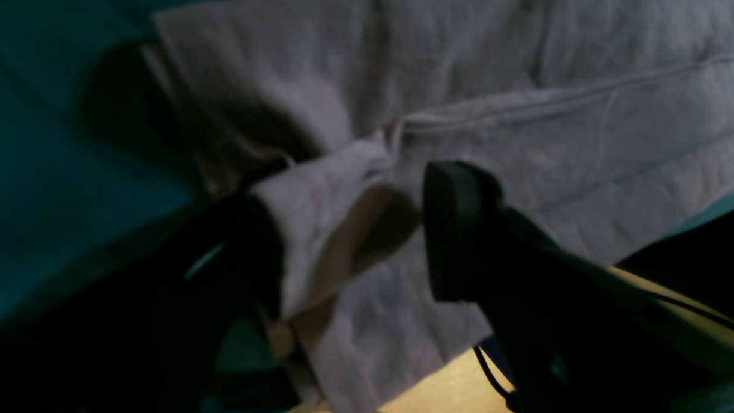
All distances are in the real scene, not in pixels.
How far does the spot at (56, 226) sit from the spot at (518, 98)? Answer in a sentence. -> As the crow flies, the spot at (518, 98) to the spot at (56, 226) is 170mm.
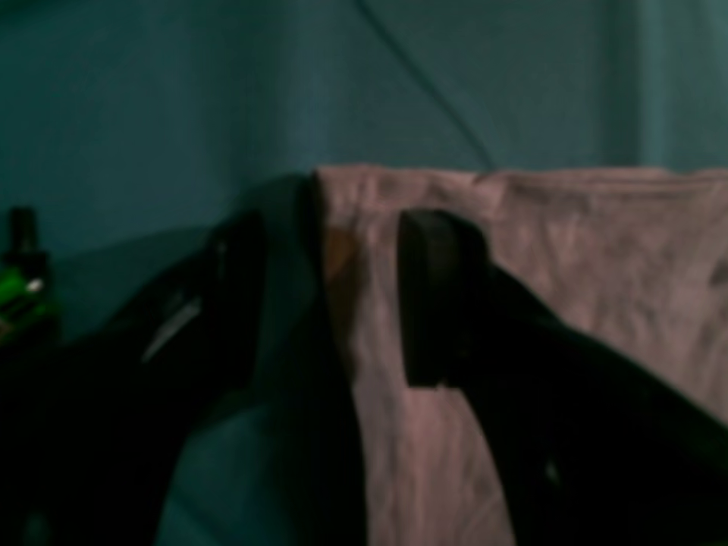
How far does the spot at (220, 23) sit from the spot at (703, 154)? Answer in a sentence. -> As the crow flies, the spot at (703, 154) to the spot at (220, 23) is 185mm.
